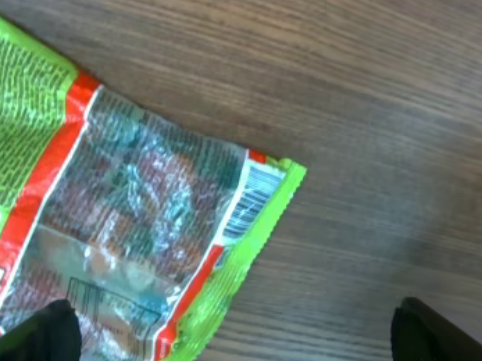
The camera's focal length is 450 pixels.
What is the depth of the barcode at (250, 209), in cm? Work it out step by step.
Actual span ≈ 3.4 cm
Opposite edges: (239, 240), (267, 166)
Apparent span = sqrt((267 - 239)^2 + (240 - 166)^2) = 79 px
Depth = focal length * actual span / apparent span = 450 * 3.4 / 79 = 19.4 cm
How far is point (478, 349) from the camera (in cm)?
7.1
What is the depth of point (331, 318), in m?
0.241
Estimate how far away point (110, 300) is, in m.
0.174
